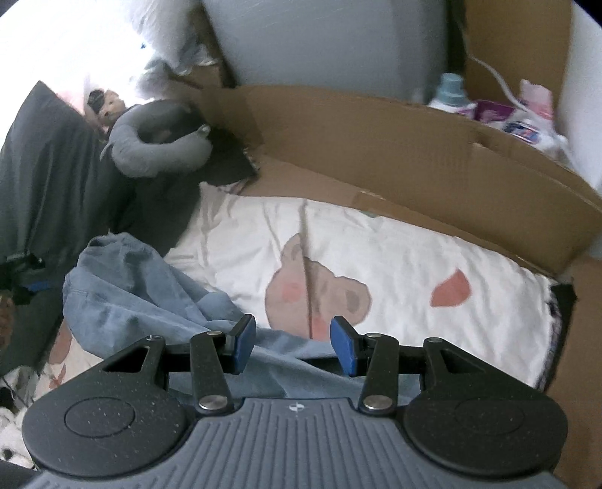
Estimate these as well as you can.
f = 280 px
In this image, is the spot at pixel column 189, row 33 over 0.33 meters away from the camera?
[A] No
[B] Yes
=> B
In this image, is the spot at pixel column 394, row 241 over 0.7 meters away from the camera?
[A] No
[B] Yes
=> A
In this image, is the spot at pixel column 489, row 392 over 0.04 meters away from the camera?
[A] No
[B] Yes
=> B
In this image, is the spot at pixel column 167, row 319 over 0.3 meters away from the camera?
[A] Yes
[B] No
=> A
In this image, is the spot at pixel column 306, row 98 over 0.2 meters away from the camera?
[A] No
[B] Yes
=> B
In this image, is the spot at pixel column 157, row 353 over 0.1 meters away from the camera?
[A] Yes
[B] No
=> B
